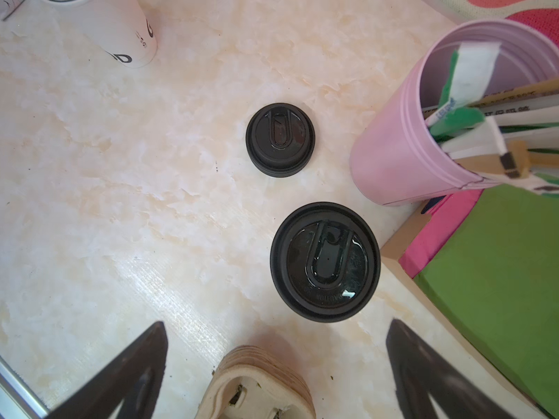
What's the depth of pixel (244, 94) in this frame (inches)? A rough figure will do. Approximately 13 in.
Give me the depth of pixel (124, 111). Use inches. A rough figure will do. It's 13 in away.
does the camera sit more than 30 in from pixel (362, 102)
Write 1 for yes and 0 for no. 0
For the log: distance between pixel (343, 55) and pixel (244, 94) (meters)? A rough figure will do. Looks like 0.15 m.
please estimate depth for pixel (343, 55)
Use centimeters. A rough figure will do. 32 cm, roughly.
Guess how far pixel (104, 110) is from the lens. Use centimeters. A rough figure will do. 32 cm.
